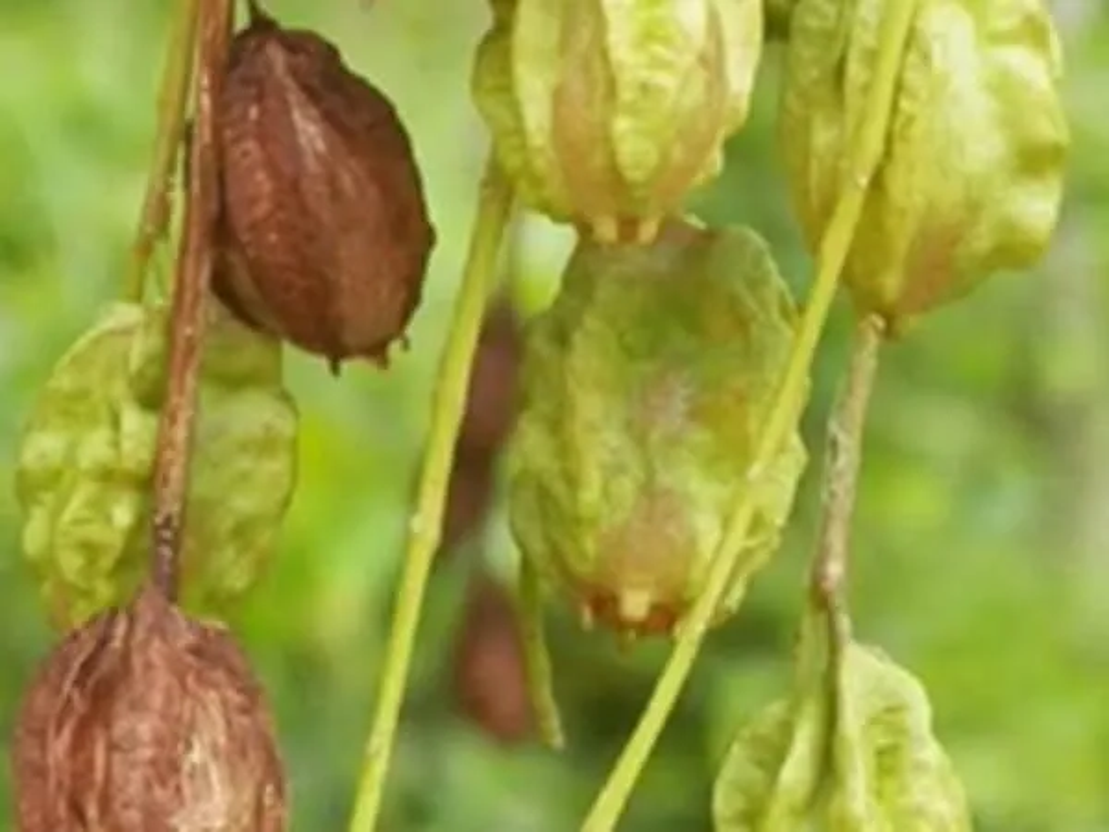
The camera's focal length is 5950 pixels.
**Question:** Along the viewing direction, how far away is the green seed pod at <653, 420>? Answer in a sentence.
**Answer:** Seen from the camera, the green seed pod at <653, 420> lies at a depth of 38.8 cm.

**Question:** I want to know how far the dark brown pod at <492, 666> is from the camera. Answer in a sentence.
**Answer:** From the lens, the dark brown pod at <492, 666> is about 62.5 cm away.

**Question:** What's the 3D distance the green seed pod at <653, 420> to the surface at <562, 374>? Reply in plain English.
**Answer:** Straight-line distance, the green seed pod at <653, 420> to the surface at <562, 374>: 0.7 cm.

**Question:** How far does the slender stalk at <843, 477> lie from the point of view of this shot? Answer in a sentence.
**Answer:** The z-distance from the camera to the slender stalk at <843, 477> is 37.9 cm.

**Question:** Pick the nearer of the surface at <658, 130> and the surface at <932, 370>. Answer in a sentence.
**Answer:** Weighing the surface at <658, 130> against the surface at <932, 370> for camera distance, the nearer is the surface at <658, 130>.

